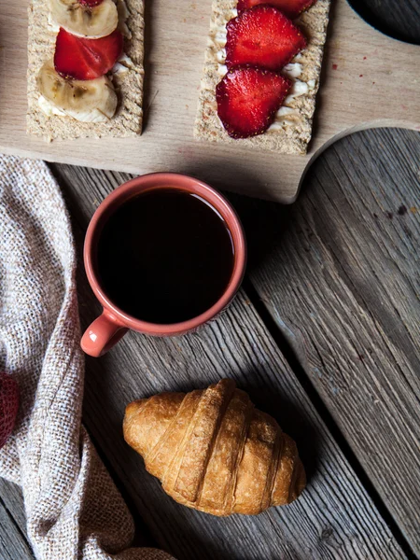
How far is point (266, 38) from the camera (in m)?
0.696
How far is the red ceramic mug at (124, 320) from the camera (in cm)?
68.1
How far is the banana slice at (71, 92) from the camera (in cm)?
69.6
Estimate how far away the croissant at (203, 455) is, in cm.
69.8
